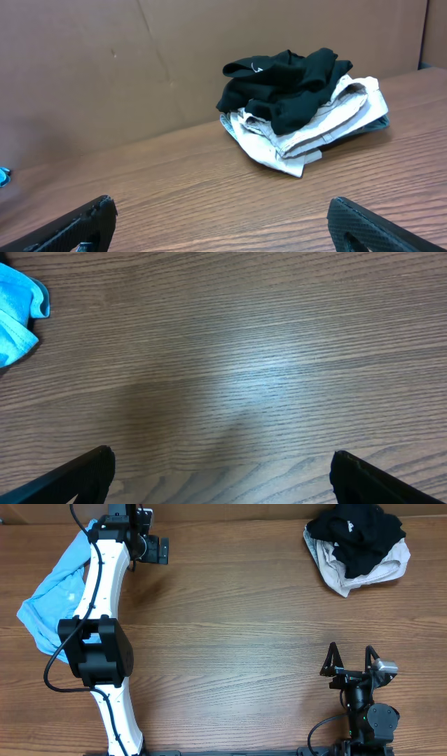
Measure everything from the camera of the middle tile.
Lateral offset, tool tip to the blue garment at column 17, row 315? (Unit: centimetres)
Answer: 18.4 to the left
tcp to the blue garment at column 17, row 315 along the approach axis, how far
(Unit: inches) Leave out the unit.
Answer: 5.2
